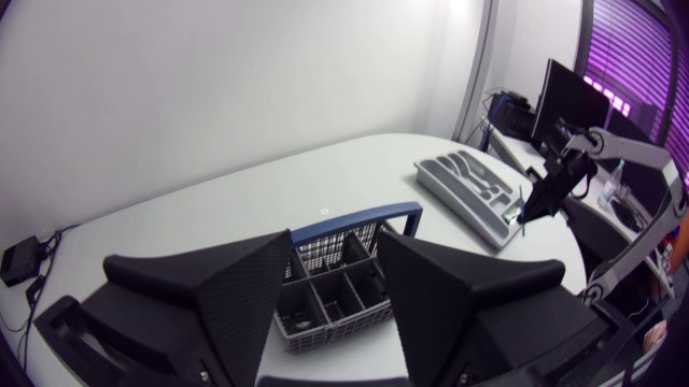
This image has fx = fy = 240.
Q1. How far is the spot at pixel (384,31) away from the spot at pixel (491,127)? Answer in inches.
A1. About 38.4 inches.

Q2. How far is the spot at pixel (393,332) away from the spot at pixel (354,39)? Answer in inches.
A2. About 31.1 inches.

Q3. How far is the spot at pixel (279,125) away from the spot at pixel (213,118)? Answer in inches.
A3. About 8.1 inches.

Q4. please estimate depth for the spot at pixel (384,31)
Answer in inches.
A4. About 29.2 inches.

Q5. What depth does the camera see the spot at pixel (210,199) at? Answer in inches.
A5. About 22.6 inches.

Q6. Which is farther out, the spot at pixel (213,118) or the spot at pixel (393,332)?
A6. The spot at pixel (213,118).

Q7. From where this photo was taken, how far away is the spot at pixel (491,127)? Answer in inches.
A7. About 49.9 inches.

